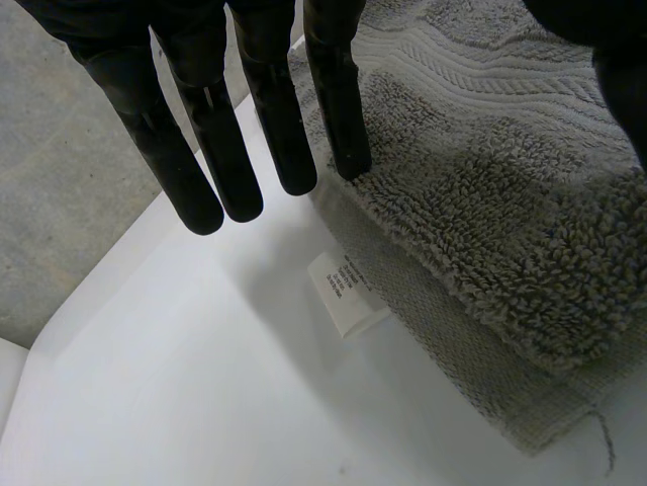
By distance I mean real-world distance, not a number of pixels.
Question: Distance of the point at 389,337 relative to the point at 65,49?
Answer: I get 46.2 cm.

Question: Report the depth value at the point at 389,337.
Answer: About 12.2 cm from the camera.

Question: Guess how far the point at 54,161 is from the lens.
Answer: 42.5 cm.

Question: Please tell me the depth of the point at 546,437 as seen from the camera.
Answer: 7.8 cm, roughly.

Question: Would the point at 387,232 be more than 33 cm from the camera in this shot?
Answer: no

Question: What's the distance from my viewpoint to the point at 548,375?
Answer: Roughly 8.4 cm from the viewpoint.

